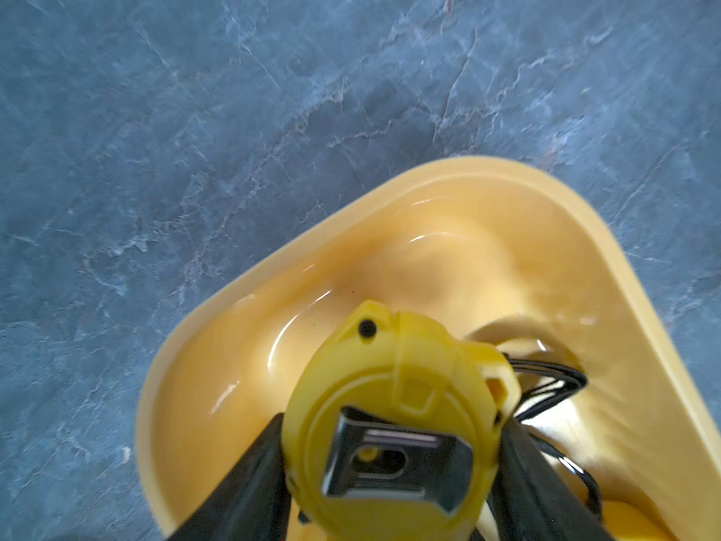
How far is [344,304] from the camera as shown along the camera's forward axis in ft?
0.511

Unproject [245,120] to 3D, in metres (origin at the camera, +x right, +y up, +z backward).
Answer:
(-0.057, 0.071, -0.156)

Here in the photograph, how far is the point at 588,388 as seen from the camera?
0.461 ft

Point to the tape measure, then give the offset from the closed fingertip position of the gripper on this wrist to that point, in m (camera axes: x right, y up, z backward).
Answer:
(392, 365), offset (-0.001, 0.027, 0.024)

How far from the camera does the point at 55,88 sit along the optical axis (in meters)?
0.166

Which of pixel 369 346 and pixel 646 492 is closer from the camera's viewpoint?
pixel 369 346

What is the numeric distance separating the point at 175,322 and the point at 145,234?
0.149 ft

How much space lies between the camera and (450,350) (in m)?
0.075

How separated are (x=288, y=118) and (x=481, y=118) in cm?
9.6

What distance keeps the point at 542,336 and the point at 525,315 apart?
0.53 inches

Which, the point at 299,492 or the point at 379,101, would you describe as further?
the point at 379,101

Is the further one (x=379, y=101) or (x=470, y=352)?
(x=379, y=101)

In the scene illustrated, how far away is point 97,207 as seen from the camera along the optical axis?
0.552ft

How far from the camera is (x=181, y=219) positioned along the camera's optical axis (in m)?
0.164

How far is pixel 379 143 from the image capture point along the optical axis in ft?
0.492

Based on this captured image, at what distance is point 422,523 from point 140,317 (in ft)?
0.539

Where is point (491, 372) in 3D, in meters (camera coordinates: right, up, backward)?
(0.035, -0.025, -0.078)

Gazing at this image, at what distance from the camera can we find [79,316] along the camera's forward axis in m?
0.174
